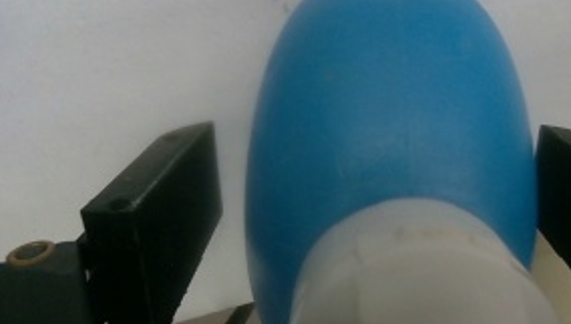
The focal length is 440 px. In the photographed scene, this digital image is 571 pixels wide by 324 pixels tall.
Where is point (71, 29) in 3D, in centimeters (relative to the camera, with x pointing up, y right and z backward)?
(6.7, -10.7, -22.8)

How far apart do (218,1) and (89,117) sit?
0.093m

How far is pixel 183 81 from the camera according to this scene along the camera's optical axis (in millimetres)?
231

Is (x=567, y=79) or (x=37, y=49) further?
(x=37, y=49)

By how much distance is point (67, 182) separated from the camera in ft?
0.836

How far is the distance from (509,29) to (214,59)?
0.498 ft

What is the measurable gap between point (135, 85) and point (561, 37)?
0.728ft

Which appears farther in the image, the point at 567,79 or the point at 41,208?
the point at 41,208

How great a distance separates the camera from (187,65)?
0.228 m

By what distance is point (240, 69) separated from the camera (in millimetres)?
226

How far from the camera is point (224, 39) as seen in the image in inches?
8.76

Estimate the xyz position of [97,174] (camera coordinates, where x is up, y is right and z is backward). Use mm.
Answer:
(-6, -102, -252)

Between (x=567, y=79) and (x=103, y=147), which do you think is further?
(x=103, y=147)

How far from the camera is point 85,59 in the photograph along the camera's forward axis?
0.232 m

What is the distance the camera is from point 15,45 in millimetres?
233

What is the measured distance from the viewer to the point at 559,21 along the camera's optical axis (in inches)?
8.01

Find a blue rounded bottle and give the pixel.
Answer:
(389, 117)

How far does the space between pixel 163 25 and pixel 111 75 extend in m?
0.039
